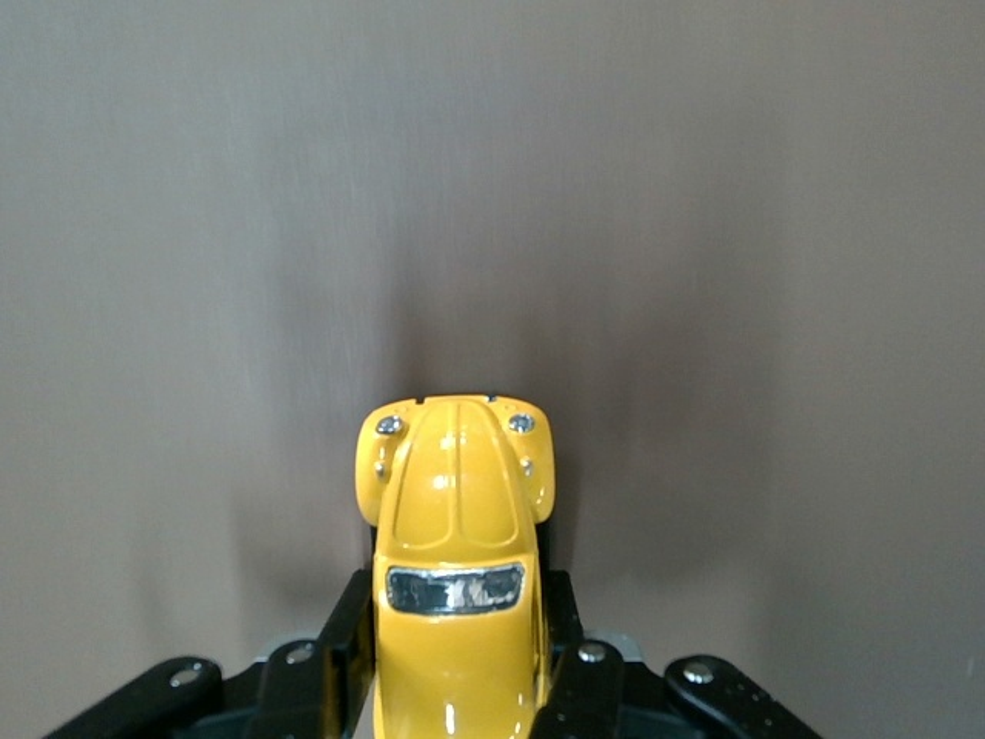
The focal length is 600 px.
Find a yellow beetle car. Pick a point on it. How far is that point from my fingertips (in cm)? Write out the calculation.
Where the fingertips would meet: pixel (459, 601), depth ≈ 16.4 cm
Yellow beetle car: pixel (453, 468), depth ≈ 12.9 cm
Ahead = object depth − fingertip depth = 12.9 − 16.4 = -3.5 cm
Right of the fingertips ≈ 0.1 cm
Down from the fingertips ≈ -4.2 cm
Total distance = √(ahead² + right² + down²) = √((-3.5)² + 0.1² + (-4.2)²) = 5.5 cm
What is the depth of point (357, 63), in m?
0.14
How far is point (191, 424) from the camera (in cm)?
15.0
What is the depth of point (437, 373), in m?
0.15
